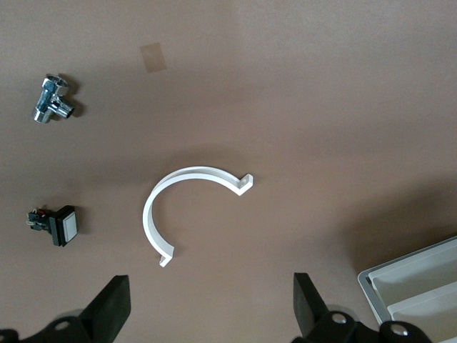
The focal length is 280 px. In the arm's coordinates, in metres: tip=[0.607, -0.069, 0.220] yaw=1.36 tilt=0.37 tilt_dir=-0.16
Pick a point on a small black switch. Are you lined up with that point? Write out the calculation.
Small black switch: at (57, 226)
Spot straight below the gripper: (218, 145)
Offset right in the picture ≈ -0.226 m
Offset up in the picture ≈ -0.097 m
Picture right, in the arm's axes = (cos(yaw), sin(yaw)) = (cos(1.36), sin(1.36)) = (0.209, 0.978)
Picture up, in the arm's axes = (-sin(yaw), cos(yaw)) = (-0.978, 0.209)
Move = offset right · picture right + offset up · picture up = -0.226 · (0.209, 0.978) + (-0.097) · (-0.978, 0.209) = (0.048, -0.241) m
Target = tip + move = (0.607, -0.069) + (0.048, -0.241) = (0.655, -0.310) m
Length of the move = √(0.048² + (-0.241)²) = 0.246 m
Lined up (within 0.02 m)? 0.246 ≥ 0.02, so no
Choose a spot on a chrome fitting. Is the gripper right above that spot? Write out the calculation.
Chrome fitting: at (51, 99)
Spot straight below the gripper: (218, 145)
Offset right in the picture ≈ -0.193 m
Offset up in the picture ≈ 0.069 m
Picture right, in the arm's axes = (cos(yaw), sin(yaw)) = (cos(1.36), sin(1.36)) = (0.209, 0.978)
Picture up, in the arm's axes = (-sin(yaw), cos(yaw)) = (-0.978, 0.209)
Move = offset right · picture right + offset up · picture up = -0.193 · (0.209, 0.978) + 0.069 · (-0.978, 0.209) = (-0.108, -0.174) m
Target = tip + move = (0.607, -0.069) + (-0.108, -0.174) = (0.499, -0.243) m
Length of the move = √((-0.108)² + (-0.174)²) = 0.205 m
Lined up (within 0.02 m)? 0.205 ≥ 0.02, so no
